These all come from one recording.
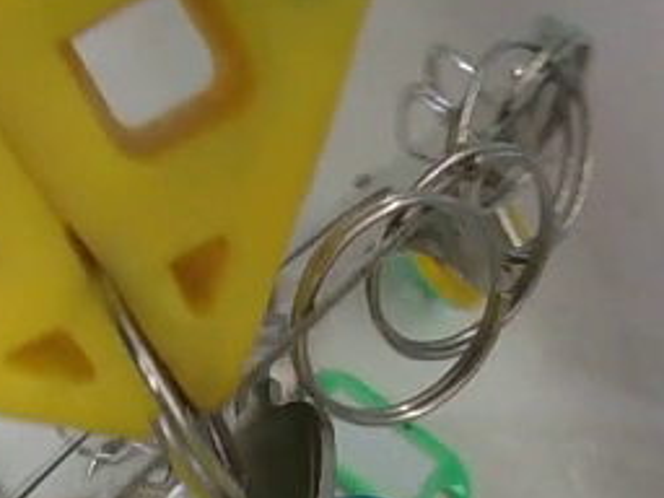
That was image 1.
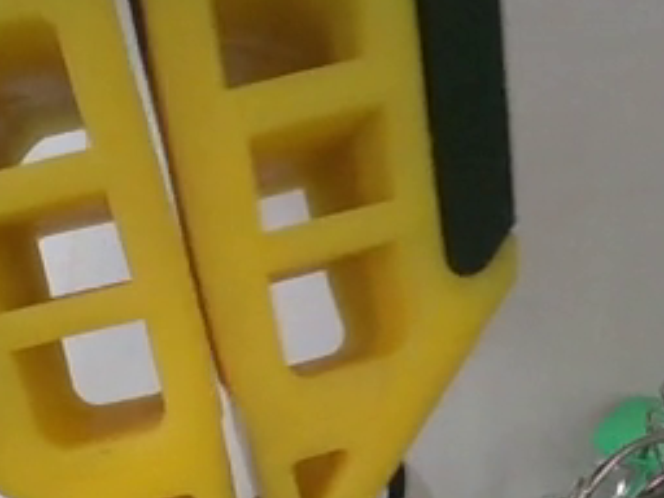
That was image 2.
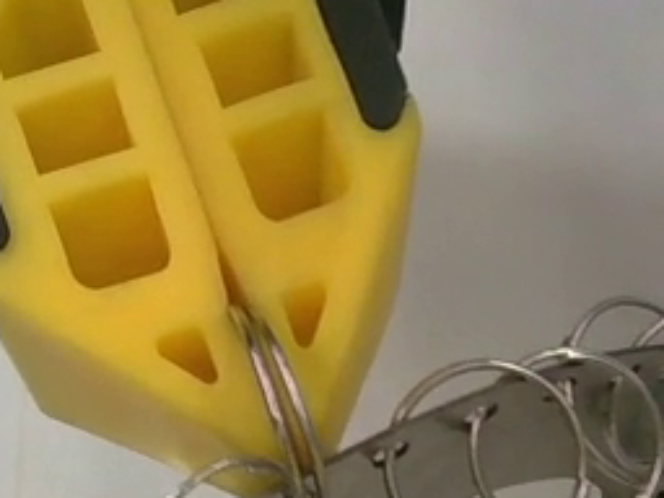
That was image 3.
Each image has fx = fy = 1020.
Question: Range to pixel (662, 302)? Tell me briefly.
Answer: 340 mm, roughly.

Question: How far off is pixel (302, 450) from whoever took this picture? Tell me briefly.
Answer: 100 mm from the camera.

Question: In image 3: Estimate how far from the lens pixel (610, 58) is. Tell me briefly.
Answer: Looks like 411 mm.

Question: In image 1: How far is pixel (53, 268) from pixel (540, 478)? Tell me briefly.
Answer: Close to 197 mm.

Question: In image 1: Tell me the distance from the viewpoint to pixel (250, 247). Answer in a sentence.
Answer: It's roughly 72 mm from the lens.

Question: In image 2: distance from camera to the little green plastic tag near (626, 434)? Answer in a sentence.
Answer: I'd say 252 mm.

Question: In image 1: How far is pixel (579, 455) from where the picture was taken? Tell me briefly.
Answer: 247 mm or so.

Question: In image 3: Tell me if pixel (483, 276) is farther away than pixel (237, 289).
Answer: Yes

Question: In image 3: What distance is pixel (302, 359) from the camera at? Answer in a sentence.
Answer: It's 102 mm away.

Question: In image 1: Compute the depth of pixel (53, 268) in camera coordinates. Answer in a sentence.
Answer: Pixel (53, 268) sits about 65 mm away.

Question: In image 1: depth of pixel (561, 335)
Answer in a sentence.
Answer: I'd estimate 255 mm.

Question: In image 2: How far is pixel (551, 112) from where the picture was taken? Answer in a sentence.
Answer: That's 281 mm.

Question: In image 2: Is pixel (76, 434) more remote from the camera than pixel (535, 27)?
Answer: No

